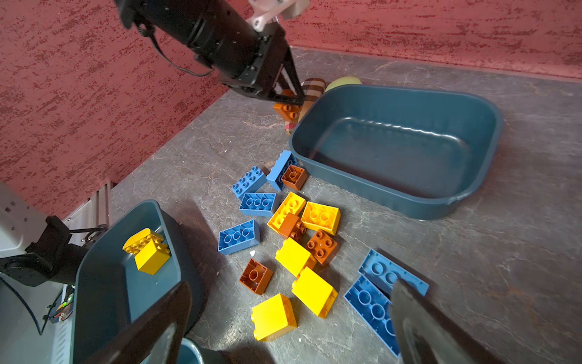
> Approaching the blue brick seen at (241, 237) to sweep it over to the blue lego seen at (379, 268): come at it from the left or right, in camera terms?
left
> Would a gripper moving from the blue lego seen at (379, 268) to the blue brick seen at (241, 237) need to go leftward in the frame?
yes
